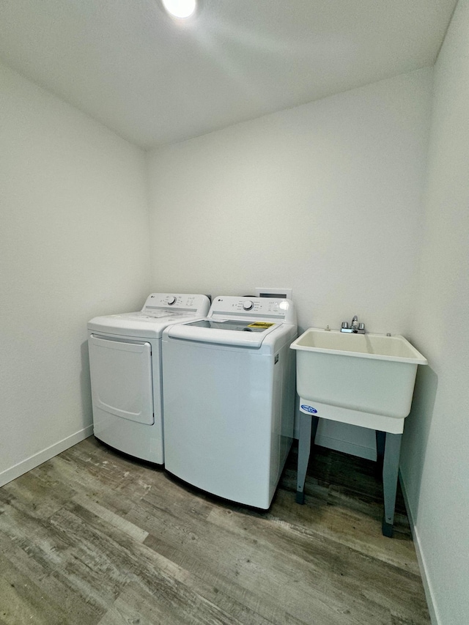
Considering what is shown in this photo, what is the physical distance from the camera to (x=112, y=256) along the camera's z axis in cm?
191

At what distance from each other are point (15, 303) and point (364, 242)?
212cm

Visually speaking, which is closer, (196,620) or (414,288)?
(196,620)

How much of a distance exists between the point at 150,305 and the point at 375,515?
1.98 meters

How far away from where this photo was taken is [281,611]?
84cm

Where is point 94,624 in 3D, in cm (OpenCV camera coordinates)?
(-47, 105, 81)

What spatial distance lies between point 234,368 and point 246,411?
0.21 metres

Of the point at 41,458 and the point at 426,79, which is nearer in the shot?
the point at 426,79

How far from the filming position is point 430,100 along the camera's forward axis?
1268 mm

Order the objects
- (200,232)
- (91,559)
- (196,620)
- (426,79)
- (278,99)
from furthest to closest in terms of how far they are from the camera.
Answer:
(200,232), (278,99), (426,79), (91,559), (196,620)

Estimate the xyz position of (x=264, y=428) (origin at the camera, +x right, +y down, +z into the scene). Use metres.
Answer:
(0.14, 0.54, 1.11)

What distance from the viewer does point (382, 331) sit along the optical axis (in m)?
1.50

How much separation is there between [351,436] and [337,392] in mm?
821

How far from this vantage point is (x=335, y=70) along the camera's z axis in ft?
4.28

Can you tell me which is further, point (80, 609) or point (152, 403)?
point (152, 403)

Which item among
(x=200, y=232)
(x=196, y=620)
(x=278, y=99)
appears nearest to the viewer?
(x=196, y=620)

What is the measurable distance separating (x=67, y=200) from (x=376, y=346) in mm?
2195

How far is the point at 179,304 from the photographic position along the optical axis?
1.92 metres

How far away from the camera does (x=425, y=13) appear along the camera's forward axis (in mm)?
1001

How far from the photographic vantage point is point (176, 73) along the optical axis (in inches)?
52.5

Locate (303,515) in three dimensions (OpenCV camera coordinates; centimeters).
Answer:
(35, 102, 120)

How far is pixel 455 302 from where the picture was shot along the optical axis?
0.85 metres

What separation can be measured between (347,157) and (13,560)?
262 centimetres
